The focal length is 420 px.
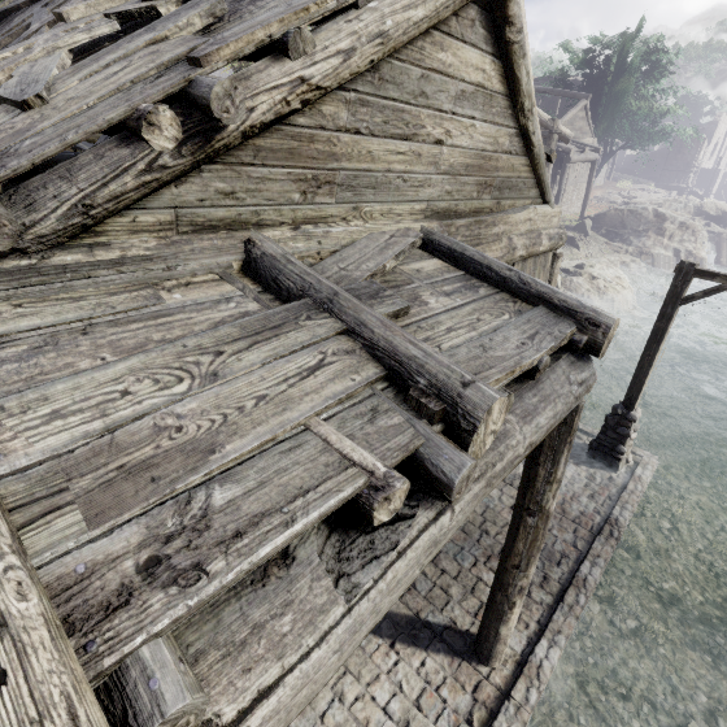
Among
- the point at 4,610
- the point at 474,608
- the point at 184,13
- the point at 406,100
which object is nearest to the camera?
the point at 4,610

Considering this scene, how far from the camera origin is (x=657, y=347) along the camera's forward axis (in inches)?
362

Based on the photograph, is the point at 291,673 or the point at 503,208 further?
the point at 503,208

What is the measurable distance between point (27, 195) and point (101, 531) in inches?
77.2

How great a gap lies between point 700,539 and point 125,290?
12.6 metres

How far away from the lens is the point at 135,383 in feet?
6.60

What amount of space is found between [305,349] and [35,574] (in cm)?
153

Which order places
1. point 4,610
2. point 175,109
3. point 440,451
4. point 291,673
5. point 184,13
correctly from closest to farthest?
point 4,610, point 291,673, point 440,451, point 175,109, point 184,13

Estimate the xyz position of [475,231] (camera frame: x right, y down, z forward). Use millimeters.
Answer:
(1590, -1864, 5831)

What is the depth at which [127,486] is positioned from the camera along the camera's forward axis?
1618 mm

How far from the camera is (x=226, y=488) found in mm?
1719

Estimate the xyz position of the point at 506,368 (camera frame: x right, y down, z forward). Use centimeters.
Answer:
(100, 3, 289)

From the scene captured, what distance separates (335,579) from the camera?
5.88ft

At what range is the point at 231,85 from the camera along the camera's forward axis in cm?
247

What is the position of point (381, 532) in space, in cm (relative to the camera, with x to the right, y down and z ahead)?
(9, 83, 204)

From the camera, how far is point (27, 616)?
1159mm

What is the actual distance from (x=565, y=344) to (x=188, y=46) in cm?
382

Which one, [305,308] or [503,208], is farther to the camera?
[503,208]

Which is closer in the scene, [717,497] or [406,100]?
[406,100]

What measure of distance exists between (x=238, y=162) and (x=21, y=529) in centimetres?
259

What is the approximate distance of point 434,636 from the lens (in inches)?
255

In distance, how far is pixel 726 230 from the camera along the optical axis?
113 feet

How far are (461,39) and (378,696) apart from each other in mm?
7890
